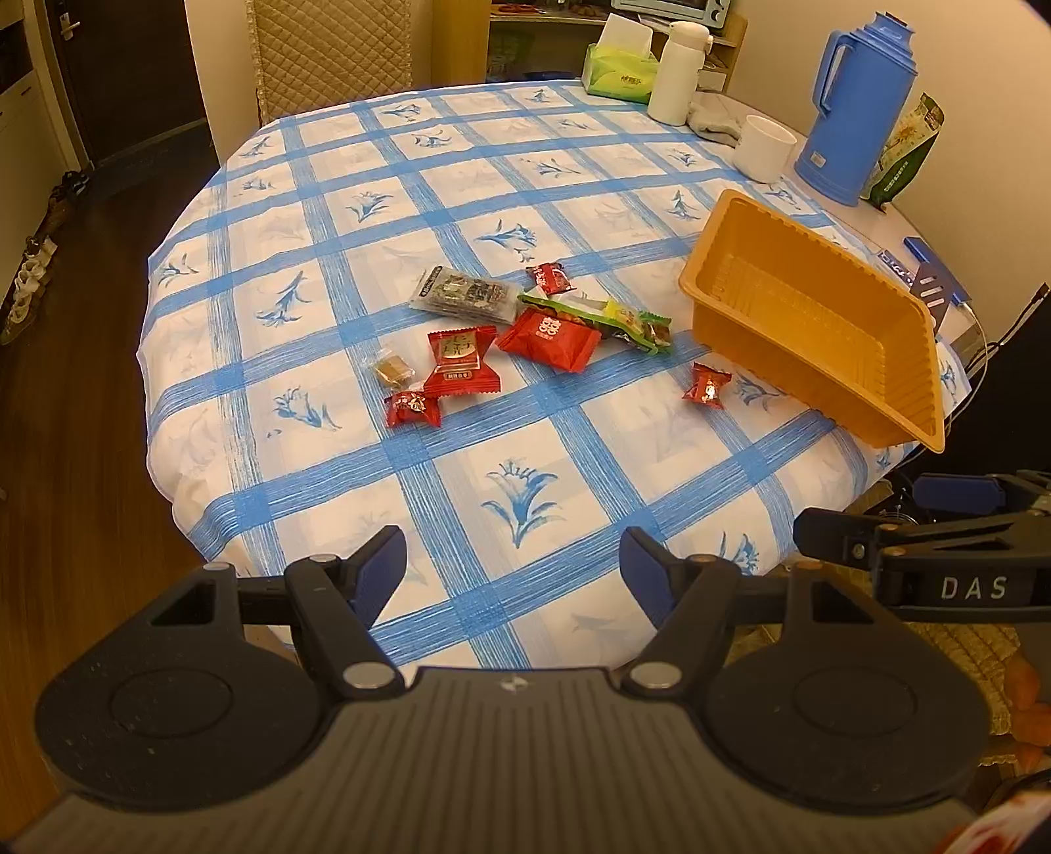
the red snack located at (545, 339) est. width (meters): 0.035
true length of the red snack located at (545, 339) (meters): 0.065
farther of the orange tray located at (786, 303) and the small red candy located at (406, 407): orange tray
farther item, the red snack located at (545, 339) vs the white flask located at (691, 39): white flask
